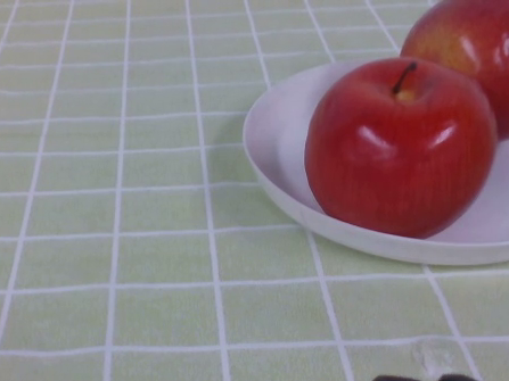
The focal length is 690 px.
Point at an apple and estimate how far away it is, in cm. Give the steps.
Pixel: (402, 141)
Opposite edges: (309, 123), (489, 168)
Span in pixels = sqrt((489 - 309)^2 + (168 - 123)^2) = 186 px
Actual span: about 7.8 cm
Distance = focal length * actual span / span in pixels = 690 * 7.8 / 186 = 28.9 cm
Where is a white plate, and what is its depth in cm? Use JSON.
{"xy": [490, 233], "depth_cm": 32.8}
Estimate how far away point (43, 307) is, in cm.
31.2
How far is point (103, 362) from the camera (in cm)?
28.6
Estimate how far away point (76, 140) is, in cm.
42.0
